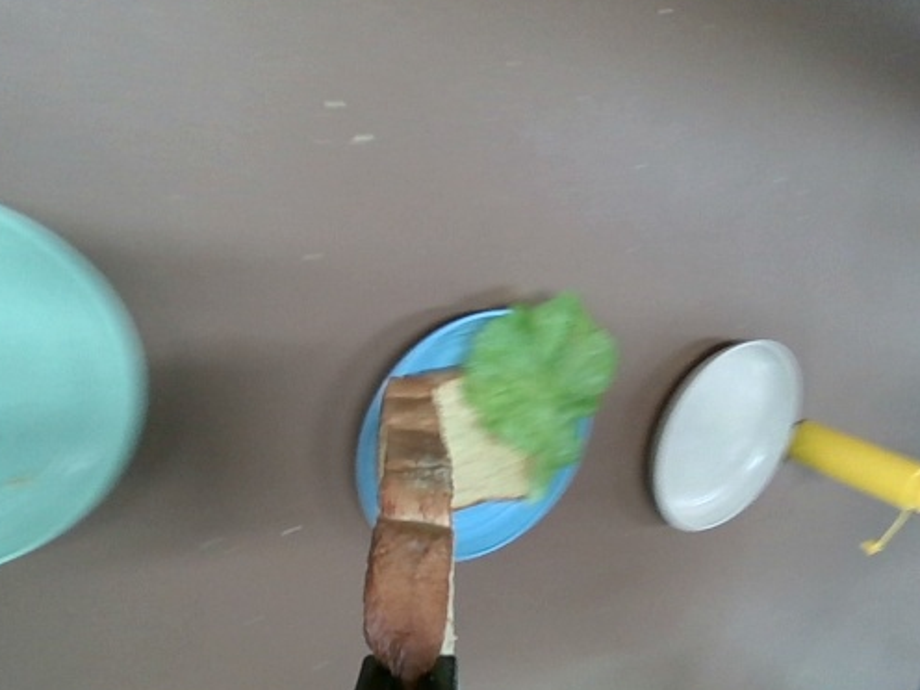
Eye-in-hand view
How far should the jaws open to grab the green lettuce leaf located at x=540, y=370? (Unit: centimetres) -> about 12 cm
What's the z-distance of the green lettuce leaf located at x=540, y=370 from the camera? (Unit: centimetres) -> about 53 cm
